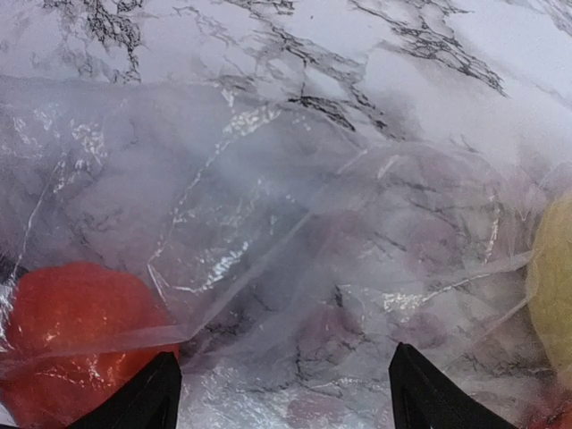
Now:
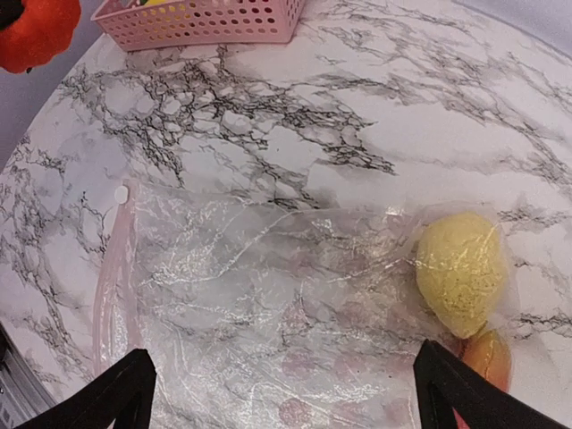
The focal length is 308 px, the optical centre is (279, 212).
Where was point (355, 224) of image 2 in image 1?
[447, 167]
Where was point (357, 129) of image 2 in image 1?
[446, 13]
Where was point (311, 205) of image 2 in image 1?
[371, 117]
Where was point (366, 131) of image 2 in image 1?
[459, 20]
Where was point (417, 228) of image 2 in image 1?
[538, 192]
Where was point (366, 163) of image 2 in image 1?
[463, 65]
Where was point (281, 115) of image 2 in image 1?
out of view
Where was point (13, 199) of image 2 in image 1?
out of view
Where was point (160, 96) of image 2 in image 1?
out of view
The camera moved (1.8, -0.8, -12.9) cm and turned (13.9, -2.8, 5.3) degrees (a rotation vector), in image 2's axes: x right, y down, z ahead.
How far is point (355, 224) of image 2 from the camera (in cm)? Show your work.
In image 1: (447, 167)
Lens distortion: too large to triangulate
Depth ≈ 25.1 cm
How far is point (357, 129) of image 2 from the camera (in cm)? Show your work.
In image 1: (446, 13)
Lens distortion: too large to triangulate
Depth ≈ 28.1 cm
